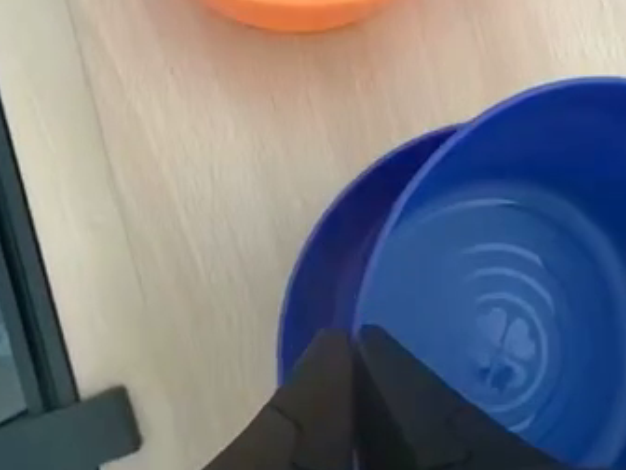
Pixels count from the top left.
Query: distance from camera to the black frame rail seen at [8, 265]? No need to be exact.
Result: 232 mm
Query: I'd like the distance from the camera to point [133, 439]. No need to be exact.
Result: 226 mm
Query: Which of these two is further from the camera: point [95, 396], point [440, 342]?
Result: Point [95, 396]
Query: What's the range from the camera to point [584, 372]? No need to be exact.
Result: 156 mm
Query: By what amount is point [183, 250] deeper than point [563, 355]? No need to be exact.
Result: 41 mm
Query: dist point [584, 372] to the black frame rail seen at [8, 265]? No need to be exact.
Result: 206 mm
